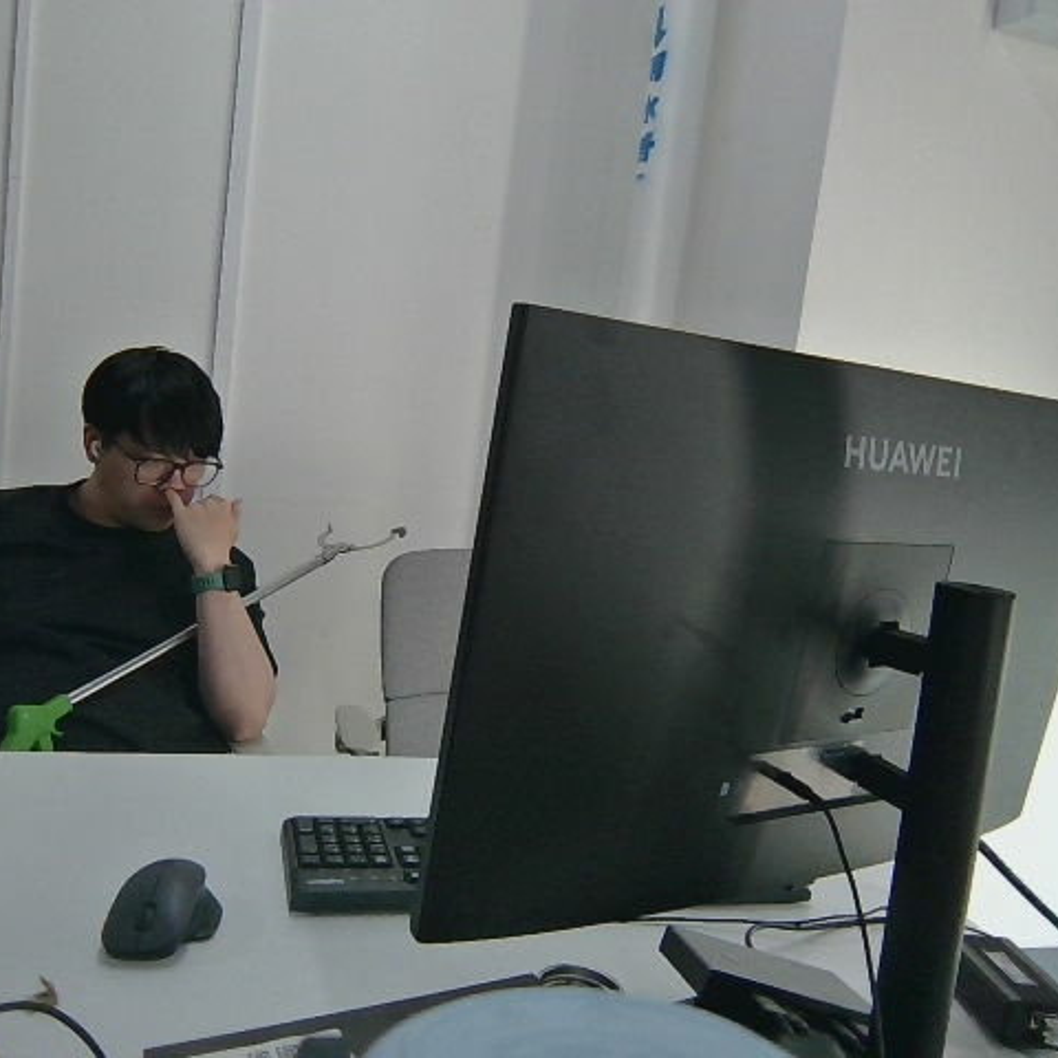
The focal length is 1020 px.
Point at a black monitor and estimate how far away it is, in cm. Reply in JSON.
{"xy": [710, 508], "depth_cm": 51.7}
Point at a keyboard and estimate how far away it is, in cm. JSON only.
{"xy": [349, 865], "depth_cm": 81.6}
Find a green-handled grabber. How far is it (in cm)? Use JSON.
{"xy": [29, 728], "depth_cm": 123.5}
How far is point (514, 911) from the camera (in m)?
0.523
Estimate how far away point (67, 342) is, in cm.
209.5
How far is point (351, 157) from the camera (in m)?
2.187
